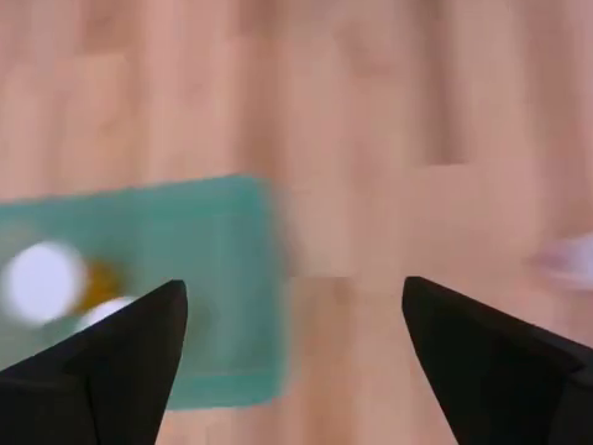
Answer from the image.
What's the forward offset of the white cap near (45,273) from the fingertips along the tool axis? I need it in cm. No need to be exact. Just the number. 11
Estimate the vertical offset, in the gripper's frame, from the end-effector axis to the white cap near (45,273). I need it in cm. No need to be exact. 5 down
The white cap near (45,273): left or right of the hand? left
